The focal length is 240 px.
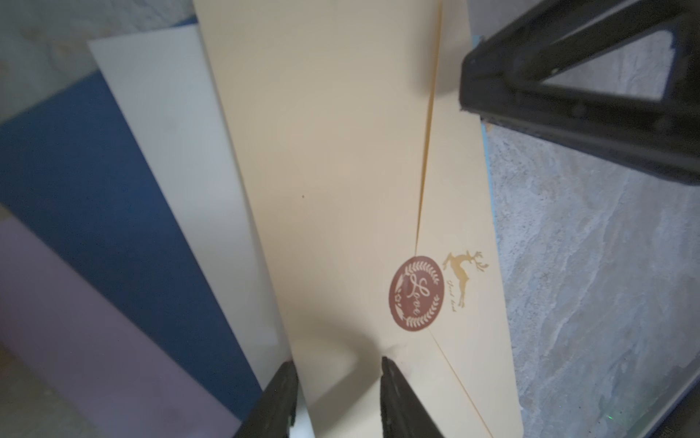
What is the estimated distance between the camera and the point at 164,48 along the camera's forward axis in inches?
2.79

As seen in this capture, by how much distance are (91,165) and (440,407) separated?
16.5cm

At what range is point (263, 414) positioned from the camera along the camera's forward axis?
66 millimetres

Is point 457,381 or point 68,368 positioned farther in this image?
point 457,381

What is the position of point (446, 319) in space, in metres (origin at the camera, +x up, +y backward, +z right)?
(-0.042, -0.118, 0.051)

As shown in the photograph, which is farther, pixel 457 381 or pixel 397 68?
pixel 457 381

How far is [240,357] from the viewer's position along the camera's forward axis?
0.089 m

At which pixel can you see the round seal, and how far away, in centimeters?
(416, 293), 10.9 centimeters

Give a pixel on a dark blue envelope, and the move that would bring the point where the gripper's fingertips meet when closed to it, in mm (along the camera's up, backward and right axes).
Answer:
[113, 189], offset (61, 24, -66)

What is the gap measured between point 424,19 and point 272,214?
0.092 m

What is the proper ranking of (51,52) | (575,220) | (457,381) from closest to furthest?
(51,52), (457,381), (575,220)

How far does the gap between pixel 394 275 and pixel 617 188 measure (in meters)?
0.177

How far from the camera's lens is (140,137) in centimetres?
7.1

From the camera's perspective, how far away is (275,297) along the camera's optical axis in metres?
0.091

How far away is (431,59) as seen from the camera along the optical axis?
99mm

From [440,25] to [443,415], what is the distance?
167mm

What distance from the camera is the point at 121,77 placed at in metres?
0.069

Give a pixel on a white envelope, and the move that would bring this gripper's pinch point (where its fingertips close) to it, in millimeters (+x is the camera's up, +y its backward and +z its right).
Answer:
(182, 151), offset (72, 20, -49)

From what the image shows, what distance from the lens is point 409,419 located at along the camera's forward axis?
2.49 inches

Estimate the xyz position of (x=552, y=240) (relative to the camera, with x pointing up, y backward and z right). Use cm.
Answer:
(-0.7, -14.6, 12.6)
